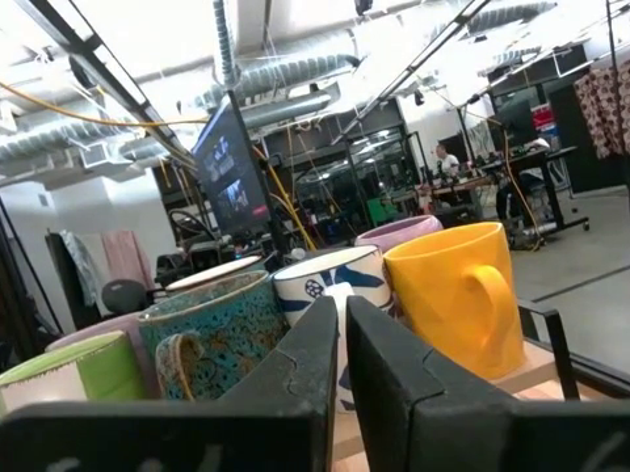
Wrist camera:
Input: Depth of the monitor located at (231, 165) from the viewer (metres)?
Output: 1.33 metres
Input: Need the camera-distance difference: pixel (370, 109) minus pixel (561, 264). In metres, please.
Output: 1.79 metres
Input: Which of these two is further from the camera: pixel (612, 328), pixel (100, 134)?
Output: Pixel (100, 134)
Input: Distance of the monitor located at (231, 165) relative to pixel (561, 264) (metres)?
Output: 3.51 metres
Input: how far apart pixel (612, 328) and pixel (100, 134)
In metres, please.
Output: 4.87 metres
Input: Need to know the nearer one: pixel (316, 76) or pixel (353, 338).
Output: Pixel (353, 338)
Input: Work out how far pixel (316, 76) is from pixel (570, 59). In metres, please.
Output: 3.37 metres
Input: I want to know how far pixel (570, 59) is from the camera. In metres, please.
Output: 5.56 metres
